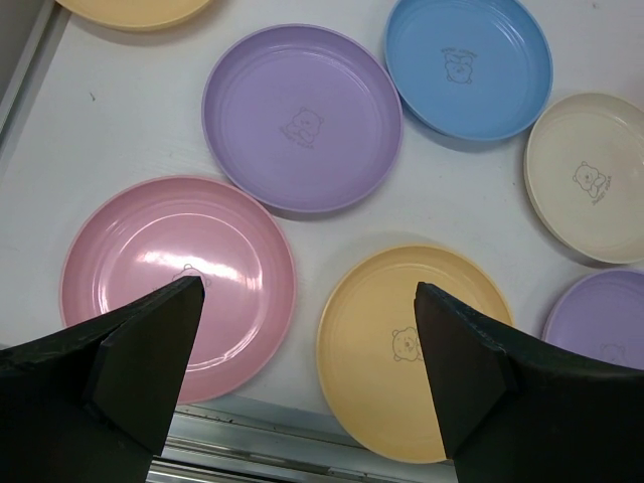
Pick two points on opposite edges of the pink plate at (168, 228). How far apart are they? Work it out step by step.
True size ~ 19.7 cm
Edge pixels: (92, 216), (279, 344)
Size in the image = sqrt((279 - 92)**2 + (344 - 216)**2) = 227 px
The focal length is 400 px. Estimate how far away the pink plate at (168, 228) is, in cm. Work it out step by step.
Depth = focal length * true size / size in the image = 400 * 19.7 / 227 = 34.7 cm
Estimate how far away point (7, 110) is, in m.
0.38
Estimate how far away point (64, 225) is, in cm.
35.6
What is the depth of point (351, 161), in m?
0.41
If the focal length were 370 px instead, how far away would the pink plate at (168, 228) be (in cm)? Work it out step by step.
Depth = focal length * true size / size in the image = 370 * 19.7 / 227 = 32.1 cm
